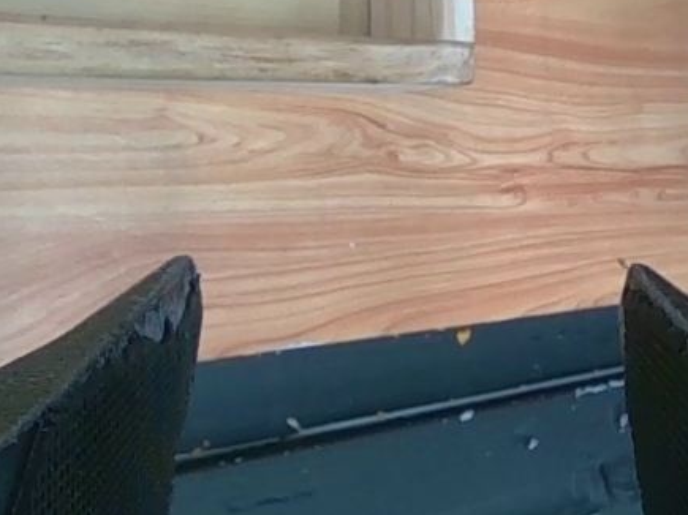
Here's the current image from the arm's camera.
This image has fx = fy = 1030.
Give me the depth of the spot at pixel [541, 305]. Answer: 483 mm, roughly.
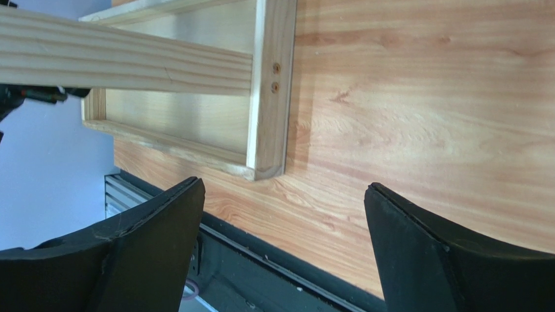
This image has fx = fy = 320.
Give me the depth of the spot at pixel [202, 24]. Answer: 475 mm, roughly.
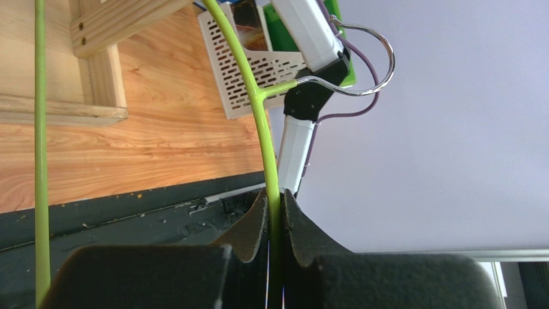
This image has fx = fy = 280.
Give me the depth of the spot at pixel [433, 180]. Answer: 803 mm, roughly.
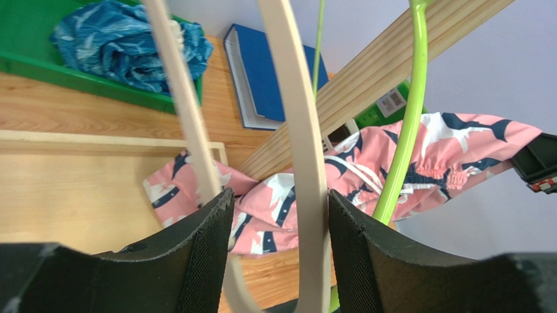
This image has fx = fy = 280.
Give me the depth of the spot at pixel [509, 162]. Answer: 364 mm, roughly.
